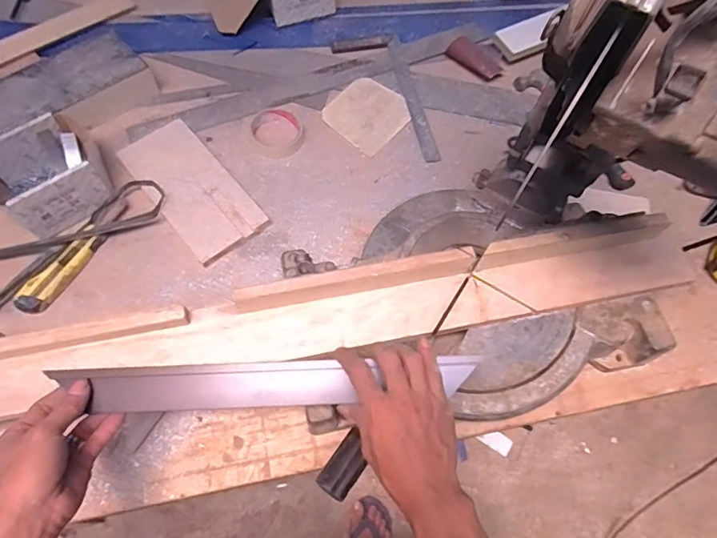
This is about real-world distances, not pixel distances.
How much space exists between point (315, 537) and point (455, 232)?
0.98 meters

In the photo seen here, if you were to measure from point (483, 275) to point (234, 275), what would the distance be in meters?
0.35

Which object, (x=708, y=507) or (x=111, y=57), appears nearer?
(x=111, y=57)

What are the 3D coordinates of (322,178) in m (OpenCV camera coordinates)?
(-0.058, -0.144, 0.777)

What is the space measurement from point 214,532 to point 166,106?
104.4 centimetres

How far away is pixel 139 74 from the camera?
0.78m

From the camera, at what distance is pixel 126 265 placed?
2.285 ft

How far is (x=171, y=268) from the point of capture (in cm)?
69.3

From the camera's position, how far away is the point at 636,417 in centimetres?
140.0

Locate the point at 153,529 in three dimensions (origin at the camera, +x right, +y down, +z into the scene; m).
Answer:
(-0.525, 0.666, 1.242)

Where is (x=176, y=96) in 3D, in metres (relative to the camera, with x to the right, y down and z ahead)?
(-0.309, -0.293, 0.825)

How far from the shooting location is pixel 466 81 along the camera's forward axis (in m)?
0.87

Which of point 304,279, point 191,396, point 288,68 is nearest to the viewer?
point 191,396

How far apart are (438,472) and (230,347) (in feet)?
0.89

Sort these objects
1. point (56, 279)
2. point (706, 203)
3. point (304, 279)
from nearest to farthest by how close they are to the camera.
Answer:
point (304, 279)
point (56, 279)
point (706, 203)

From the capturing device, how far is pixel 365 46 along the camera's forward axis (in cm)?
89.3

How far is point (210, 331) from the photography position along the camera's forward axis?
0.57 m

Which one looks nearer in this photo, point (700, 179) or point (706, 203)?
point (700, 179)

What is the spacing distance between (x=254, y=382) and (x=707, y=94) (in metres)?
0.44

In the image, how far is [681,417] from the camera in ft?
4.57

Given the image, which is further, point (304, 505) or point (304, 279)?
point (304, 505)

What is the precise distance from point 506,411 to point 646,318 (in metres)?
0.22

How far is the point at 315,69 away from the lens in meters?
0.87
